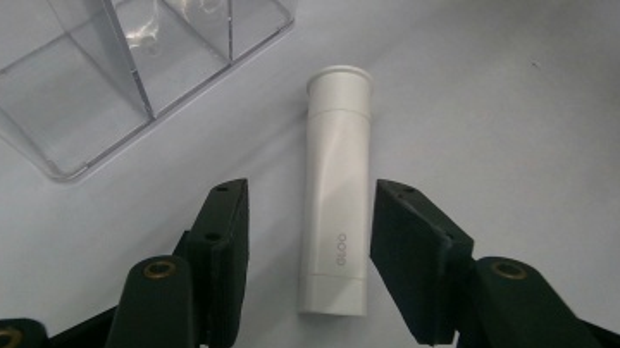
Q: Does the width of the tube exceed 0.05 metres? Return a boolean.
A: false
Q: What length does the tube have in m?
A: 0.091 metres
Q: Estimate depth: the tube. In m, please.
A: 0.126 metres
